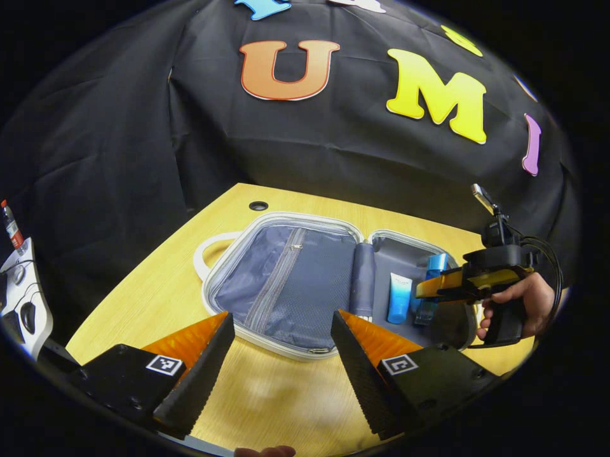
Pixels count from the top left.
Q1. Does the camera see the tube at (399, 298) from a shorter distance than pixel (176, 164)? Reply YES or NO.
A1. YES

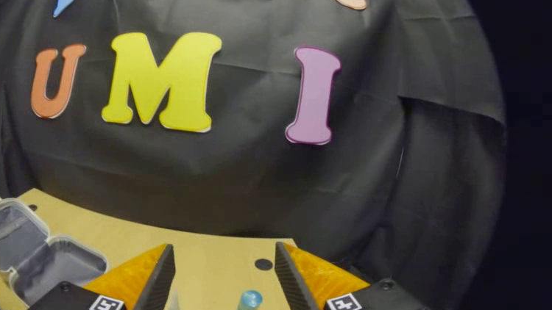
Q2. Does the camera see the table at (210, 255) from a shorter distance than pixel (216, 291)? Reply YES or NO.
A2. NO

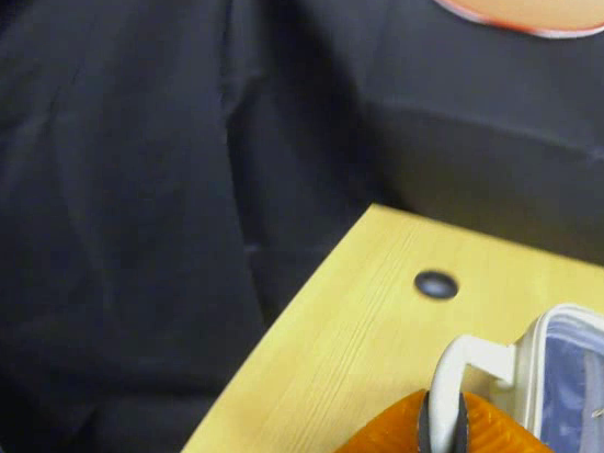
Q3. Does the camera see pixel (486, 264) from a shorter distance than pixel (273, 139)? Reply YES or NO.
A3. YES

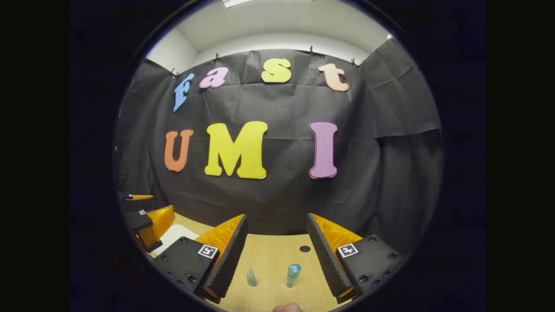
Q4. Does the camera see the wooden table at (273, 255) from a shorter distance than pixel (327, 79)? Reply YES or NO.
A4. YES

